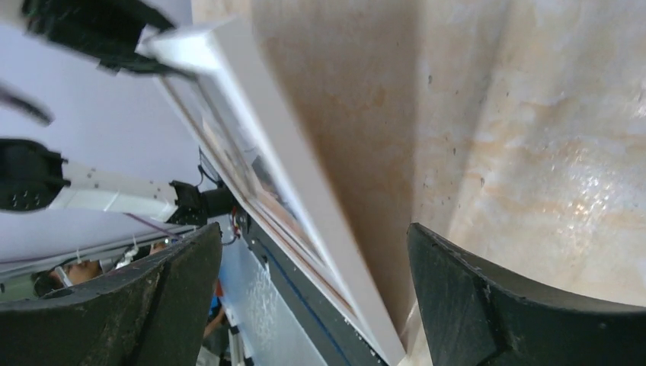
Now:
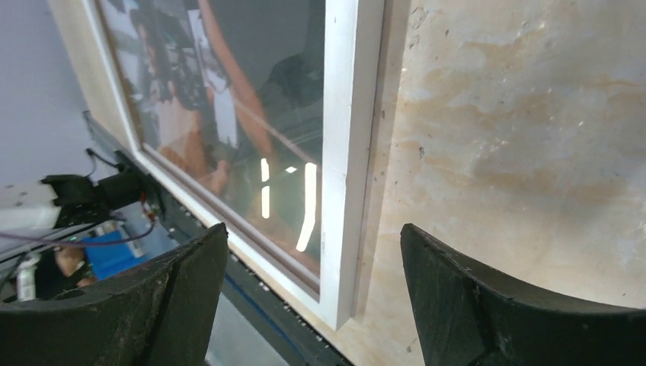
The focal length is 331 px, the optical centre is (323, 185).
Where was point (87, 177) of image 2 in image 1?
[196, 187]
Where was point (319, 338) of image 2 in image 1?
[373, 353]
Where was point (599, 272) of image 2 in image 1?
[626, 289]
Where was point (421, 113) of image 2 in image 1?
[484, 151]
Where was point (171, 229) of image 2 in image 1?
[252, 242]
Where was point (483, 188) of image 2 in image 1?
[530, 213]
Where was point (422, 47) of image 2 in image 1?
[488, 103]
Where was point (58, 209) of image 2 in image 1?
[176, 207]
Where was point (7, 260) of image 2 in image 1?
[118, 248]
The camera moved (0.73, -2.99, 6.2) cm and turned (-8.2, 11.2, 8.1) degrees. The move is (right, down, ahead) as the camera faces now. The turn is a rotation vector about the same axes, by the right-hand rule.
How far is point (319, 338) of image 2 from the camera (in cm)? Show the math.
Same point in image 1: (373, 353)
Lens distortion: small
Without the rotation = (373, 353) rotated by (8.2, -11.2, -8.1) degrees = (325, 292)
Shift in y = 292 − 338 = -46 px
Pixels from centre = 292 − 185 = 107 px
Depth = (focal length × move down − pixels from centre × move ahead) / shift = (331 × (-2.99) − 107 × 6.2) / (-46) = (-989.69 − 663.4) / (-46) = -1653.09 / (-46) = 35.9 cm
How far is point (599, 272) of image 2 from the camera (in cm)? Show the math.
Same point in image 1: (626, 289)
Lens distortion: small
Without the rotation = (626, 289) rotated by (8.2, -11.2, -8.1) degrees = (525, 196)
Shift in y = 196 − 272 = -76 px
Pixels from centre = 196 − 185 = 11 px
Depth = (focal length × move down − pixels from centre × move ahead) / shift = (331 × (-2.99) − 11 × 6.2) / (-76) = (-989.69 − 68.2) / (-76) = -1057.89 / (-76) = 13.9 cm
